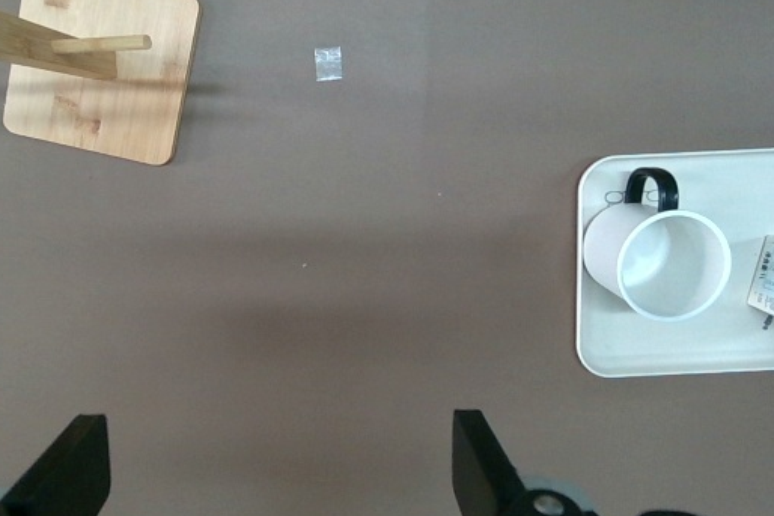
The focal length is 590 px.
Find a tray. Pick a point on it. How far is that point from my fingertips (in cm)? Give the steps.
Where the fingertips would meet: at (284, 425), depth ≈ 16.4 cm
Tray: at (746, 190), depth ≈ 55.2 cm
Ahead = object depth − fingertip depth = 55.2 − 16.4 = 38.8 cm
Right of the fingertips ≈ 41.7 cm
Down from the fingertips ≈ -7.6 cm
Straight-line distance = √(ahead² + right² + down²) = √(38.8² + 41.7² + (-7.6)²) = 57.5 cm
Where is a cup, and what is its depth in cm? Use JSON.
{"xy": [663, 258], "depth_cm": 56.3}
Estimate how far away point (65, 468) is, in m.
0.12
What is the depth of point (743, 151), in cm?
54.7
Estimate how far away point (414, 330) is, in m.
0.57
